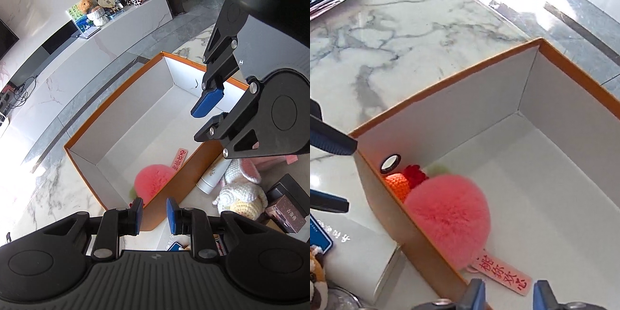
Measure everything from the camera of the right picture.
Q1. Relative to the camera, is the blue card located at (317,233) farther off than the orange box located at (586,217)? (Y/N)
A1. N

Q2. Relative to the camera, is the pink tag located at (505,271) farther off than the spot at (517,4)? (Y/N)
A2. N

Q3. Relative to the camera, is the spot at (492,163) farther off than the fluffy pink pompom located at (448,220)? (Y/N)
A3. Y

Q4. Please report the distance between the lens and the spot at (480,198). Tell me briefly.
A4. From where the picture was taken, the spot at (480,198) is about 31.6 cm away.

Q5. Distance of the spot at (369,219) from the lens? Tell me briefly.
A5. Looking through the camera, the spot at (369,219) is about 34.9 cm away.

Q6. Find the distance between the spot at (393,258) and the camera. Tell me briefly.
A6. The spot at (393,258) has a depth from the camera of 31.1 cm.

